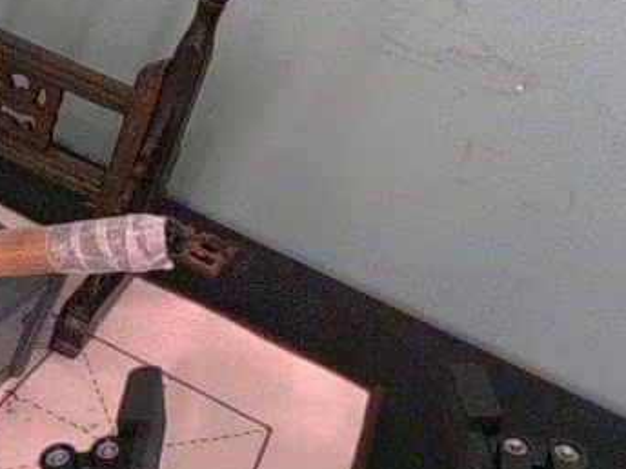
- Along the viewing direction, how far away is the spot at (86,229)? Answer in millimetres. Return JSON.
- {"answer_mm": 187}
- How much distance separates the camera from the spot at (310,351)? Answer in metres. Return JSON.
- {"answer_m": 0.386}
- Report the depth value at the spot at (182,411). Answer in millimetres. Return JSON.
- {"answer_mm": 318}
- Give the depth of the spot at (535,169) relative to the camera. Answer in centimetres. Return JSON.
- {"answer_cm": 40.3}
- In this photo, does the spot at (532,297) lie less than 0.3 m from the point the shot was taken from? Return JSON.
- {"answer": false}
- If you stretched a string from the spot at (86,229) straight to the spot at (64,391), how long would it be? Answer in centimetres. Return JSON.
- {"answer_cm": 13.8}
